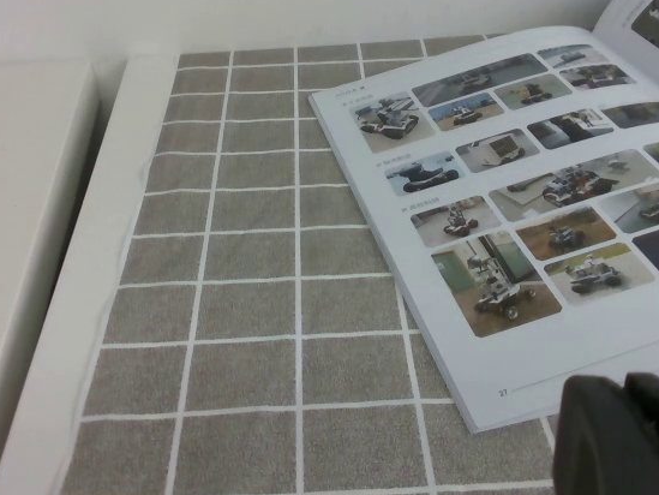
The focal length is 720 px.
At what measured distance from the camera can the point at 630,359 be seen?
30.7cm

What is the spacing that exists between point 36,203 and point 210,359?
17.4 centimetres

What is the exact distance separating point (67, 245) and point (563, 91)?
320 millimetres

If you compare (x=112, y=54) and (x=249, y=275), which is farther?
(x=112, y=54)

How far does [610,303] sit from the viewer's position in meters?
0.33

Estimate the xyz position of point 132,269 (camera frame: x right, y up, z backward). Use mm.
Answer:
(-103, -12, -381)

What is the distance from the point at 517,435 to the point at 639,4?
367 mm

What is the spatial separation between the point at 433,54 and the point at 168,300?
30.6 centimetres

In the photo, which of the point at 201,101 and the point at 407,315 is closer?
the point at 407,315

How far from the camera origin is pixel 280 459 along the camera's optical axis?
288 mm

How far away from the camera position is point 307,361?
32.7cm

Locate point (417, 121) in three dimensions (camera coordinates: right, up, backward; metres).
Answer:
(0.057, 0.081, -0.468)

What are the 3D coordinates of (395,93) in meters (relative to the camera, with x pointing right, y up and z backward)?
(0.046, 0.107, -0.501)

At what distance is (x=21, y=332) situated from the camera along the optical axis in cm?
35.5

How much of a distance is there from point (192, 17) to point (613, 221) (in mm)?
350

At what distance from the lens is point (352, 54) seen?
56.3 cm

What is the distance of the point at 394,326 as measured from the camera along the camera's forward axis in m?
0.34

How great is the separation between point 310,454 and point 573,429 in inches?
7.74

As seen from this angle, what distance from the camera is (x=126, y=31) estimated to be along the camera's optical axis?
1.828ft

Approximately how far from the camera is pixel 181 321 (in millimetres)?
350

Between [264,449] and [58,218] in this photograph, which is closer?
[264,449]
